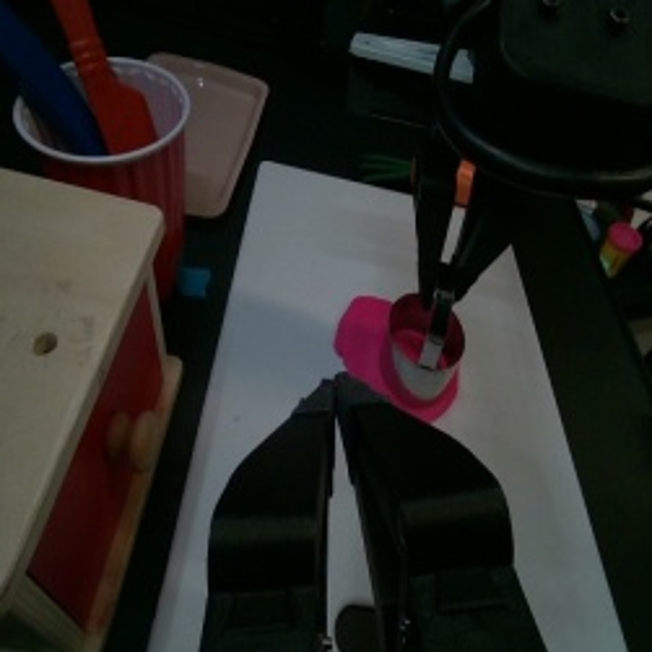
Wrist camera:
What's the distance from my viewpoint to the dough seen at (380, 331)? Round it. Answer: 33 cm.
How far into the scene is pixel (523, 507), counting from the camera? Round it. Answer: 28 cm.
When you look at this photo, can you tell me which of the two, the white cutting board seen at (307, 281) or pixel (559, 281), is positioned farther away from the camera that took it? Answer: Pixel (559, 281).
Pick the farther one: pixel (562, 333) or pixel (42, 79). Answer: Pixel (562, 333).
i need the depth for pixel (222, 536)
Round it. Answer: 7 cm.
At what distance from the camera does pixel (416, 502) appear? Round it. Answer: 7 cm.
From this vantage point, how far off is pixel (318, 629)? Round it. Answer: 7 cm.
